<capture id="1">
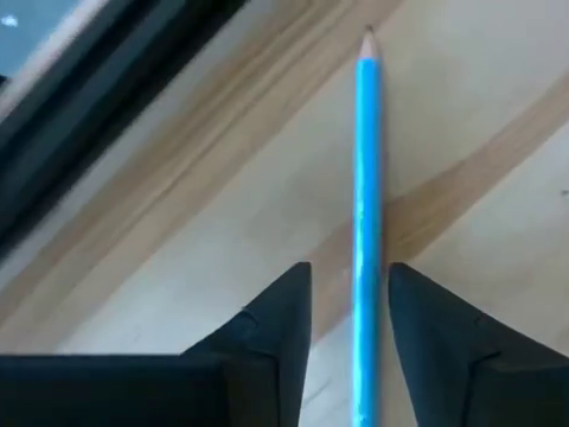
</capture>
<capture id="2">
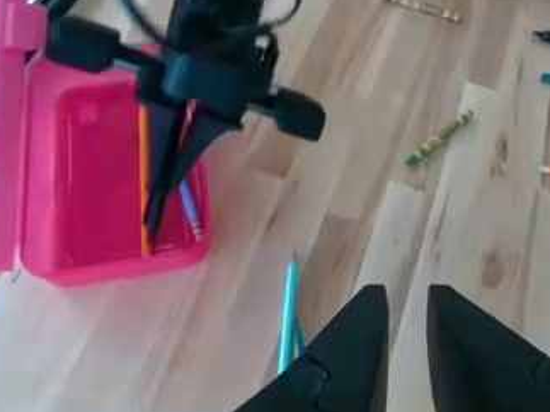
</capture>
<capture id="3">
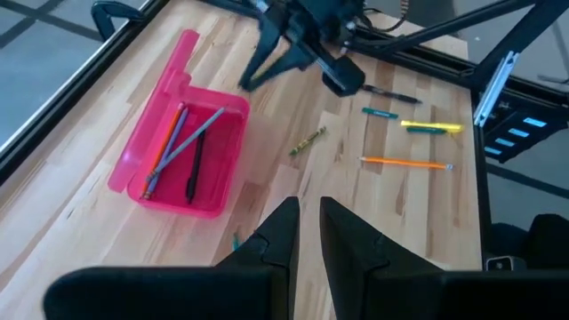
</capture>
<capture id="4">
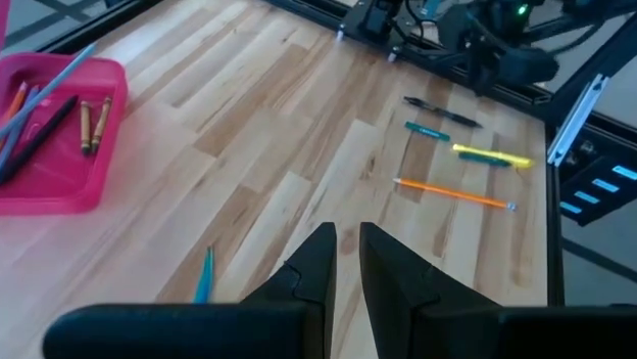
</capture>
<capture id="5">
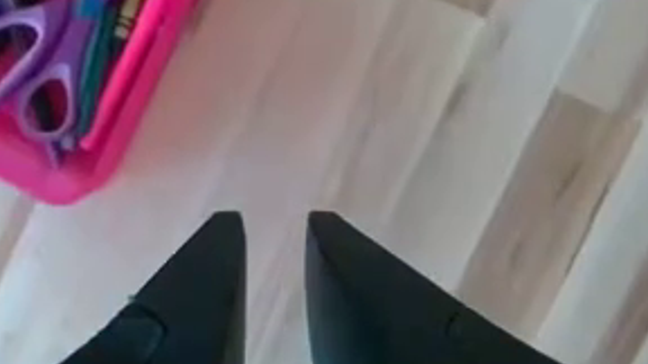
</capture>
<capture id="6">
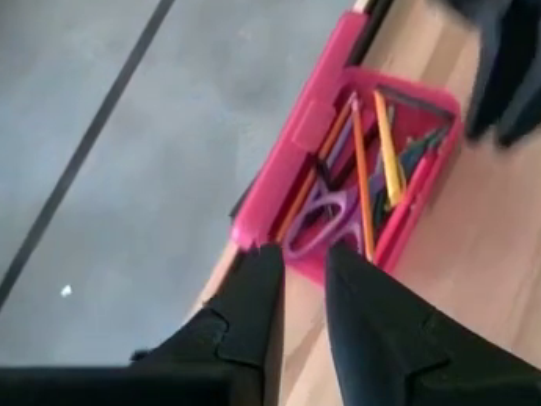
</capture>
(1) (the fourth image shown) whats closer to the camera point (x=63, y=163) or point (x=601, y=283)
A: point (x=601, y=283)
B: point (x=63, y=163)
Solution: B: point (x=63, y=163)
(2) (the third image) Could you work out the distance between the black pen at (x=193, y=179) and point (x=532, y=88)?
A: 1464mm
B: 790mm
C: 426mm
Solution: B: 790mm
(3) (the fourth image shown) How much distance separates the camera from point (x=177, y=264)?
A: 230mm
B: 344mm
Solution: B: 344mm
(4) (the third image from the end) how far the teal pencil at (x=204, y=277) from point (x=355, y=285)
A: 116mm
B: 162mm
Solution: B: 162mm
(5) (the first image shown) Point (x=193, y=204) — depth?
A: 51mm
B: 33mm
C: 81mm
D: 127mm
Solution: D: 127mm
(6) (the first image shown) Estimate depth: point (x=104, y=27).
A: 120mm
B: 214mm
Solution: A: 120mm
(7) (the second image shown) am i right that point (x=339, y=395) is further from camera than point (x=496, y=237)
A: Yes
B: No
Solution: B: No
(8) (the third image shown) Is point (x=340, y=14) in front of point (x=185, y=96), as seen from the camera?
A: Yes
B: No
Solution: A: Yes
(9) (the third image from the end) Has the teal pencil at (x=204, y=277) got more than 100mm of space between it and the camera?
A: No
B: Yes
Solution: B: Yes
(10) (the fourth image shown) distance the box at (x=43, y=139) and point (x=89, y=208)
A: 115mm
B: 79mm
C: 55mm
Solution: A: 115mm
